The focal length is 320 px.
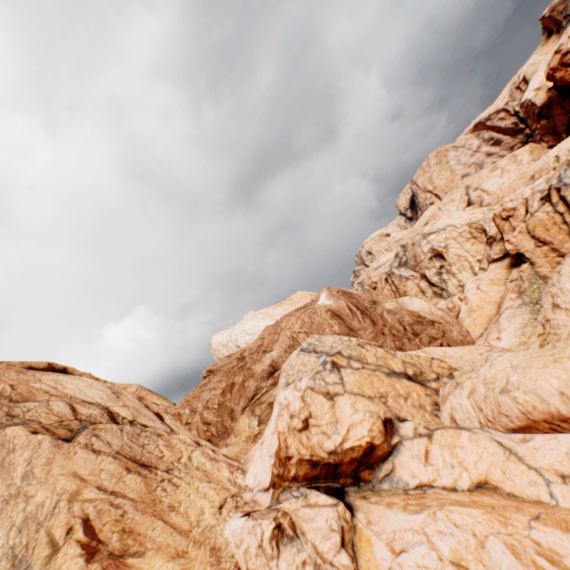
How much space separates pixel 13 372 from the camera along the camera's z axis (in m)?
16.6

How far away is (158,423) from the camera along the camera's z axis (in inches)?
695

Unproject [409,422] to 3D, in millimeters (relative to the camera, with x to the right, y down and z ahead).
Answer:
(4718, 5183, 11578)

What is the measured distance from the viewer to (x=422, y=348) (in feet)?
72.1

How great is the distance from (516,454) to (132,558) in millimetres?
11263

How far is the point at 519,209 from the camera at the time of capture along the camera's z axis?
1085 inches

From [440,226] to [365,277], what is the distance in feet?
71.0

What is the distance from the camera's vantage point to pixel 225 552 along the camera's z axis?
9.75 metres

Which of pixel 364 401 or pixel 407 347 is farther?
pixel 407 347

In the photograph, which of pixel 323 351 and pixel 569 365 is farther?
pixel 323 351

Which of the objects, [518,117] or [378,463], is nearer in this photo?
[378,463]

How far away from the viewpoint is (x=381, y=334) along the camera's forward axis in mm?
21025

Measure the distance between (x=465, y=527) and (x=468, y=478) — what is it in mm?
2102

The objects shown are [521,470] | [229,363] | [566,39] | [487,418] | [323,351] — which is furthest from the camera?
[566,39]

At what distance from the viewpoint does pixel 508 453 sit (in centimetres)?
931

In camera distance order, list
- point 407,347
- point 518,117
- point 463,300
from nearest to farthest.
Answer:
point 407,347
point 463,300
point 518,117

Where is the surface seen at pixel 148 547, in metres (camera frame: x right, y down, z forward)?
(-3.82, 7.42, 8.86)

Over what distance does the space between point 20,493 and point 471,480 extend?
1352cm

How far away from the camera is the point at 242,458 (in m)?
15.7

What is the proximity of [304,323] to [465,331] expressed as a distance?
16.6 meters

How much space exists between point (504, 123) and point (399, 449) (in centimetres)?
9075

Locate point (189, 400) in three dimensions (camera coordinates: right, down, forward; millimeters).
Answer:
(-6270, 7752, 21067)

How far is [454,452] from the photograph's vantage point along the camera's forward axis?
10.1m
